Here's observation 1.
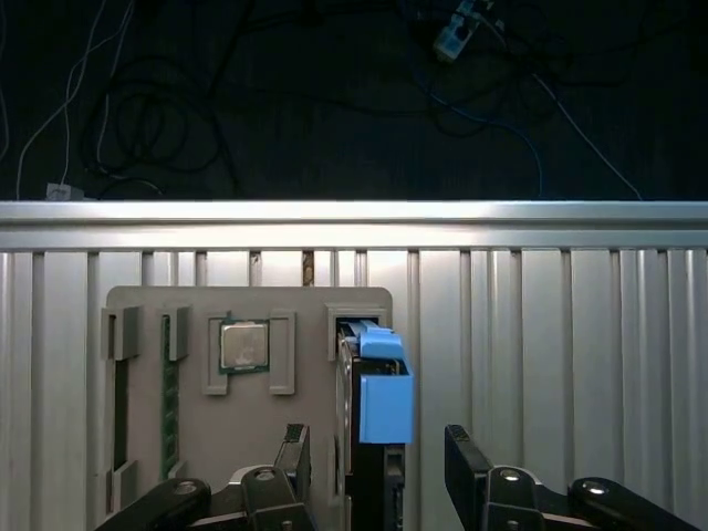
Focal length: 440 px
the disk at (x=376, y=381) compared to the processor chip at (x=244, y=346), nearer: the disk
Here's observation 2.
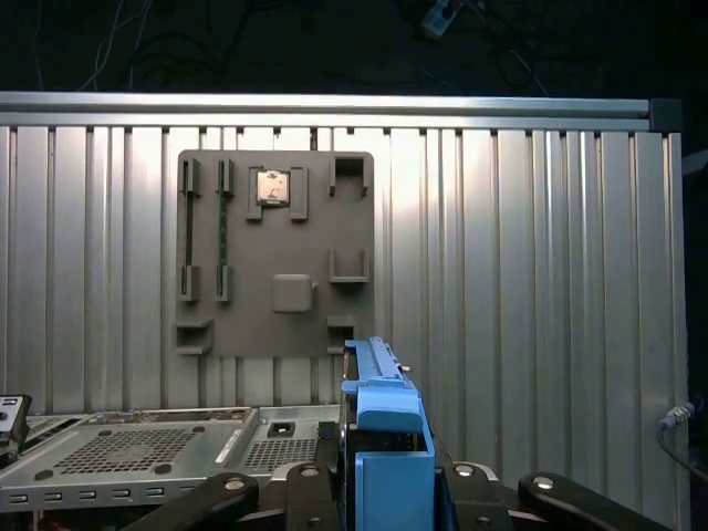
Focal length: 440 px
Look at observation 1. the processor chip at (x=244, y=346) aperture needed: 0.03m
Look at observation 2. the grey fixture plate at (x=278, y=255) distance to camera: 0.46m
